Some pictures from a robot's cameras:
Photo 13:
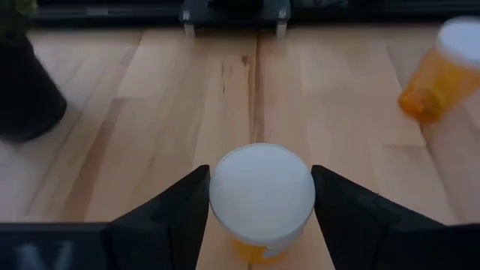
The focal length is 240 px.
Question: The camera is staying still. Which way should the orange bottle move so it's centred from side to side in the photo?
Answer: Left

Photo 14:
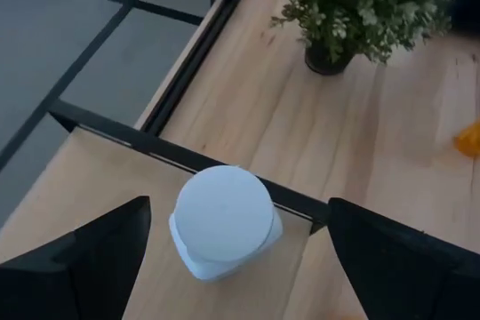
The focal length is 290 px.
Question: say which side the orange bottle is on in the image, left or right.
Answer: Right

